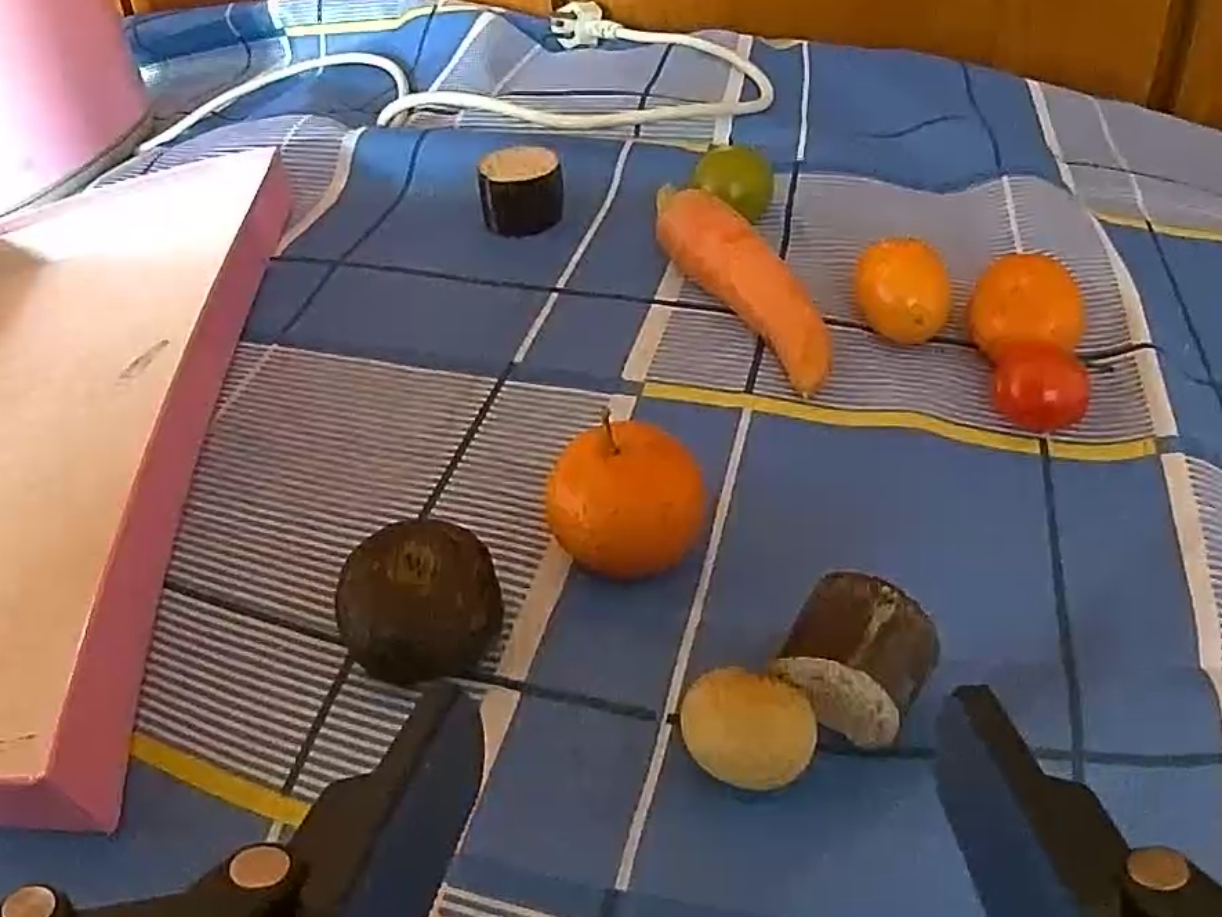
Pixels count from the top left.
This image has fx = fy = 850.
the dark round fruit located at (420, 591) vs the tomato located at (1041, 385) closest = dark round fruit
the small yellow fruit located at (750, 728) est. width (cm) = 2.8
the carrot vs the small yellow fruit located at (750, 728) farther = carrot
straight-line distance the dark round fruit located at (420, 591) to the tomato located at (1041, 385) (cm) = 18.2
